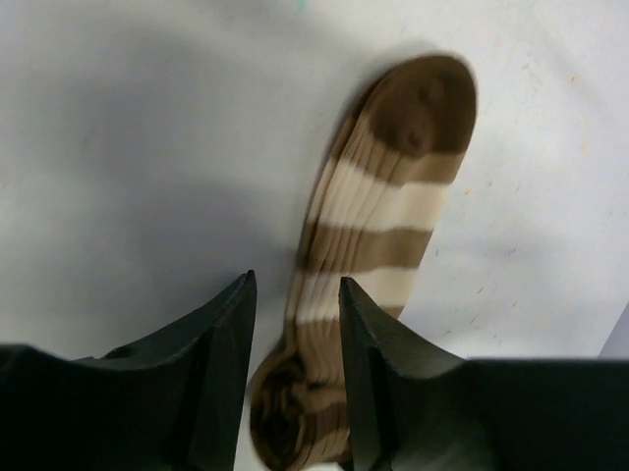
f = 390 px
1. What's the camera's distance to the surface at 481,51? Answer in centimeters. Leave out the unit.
18.1
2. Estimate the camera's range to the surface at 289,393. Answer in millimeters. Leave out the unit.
166
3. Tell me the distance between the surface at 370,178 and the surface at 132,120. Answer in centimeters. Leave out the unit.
9.3
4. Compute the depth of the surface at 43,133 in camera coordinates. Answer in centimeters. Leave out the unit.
9.8
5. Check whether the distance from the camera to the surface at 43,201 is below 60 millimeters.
No
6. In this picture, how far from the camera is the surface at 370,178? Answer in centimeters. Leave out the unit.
16.2
